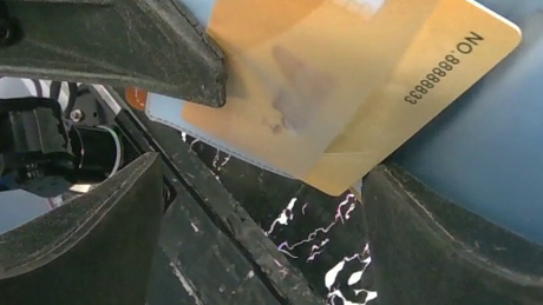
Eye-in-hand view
Q1. Fingertips: closer than 0.14 metres to the orange-gold card at [327, 7]? Format: JSON
A1. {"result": true}

